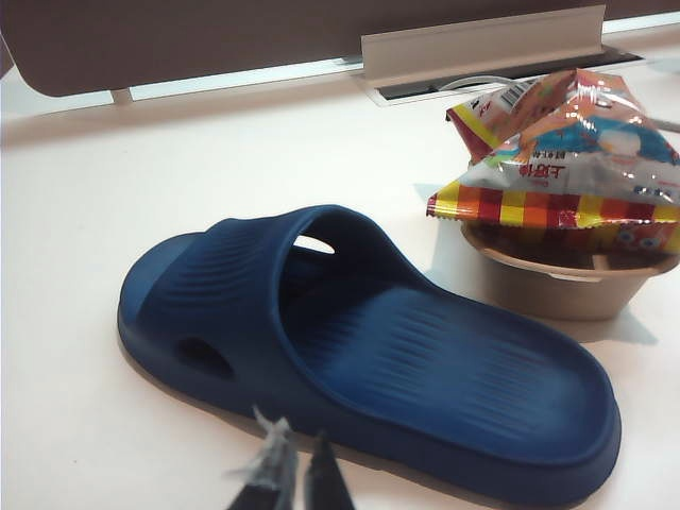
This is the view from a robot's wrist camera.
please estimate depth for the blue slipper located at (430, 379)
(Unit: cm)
22.4 centimeters

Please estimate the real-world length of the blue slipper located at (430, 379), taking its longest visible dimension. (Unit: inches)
10.8 inches

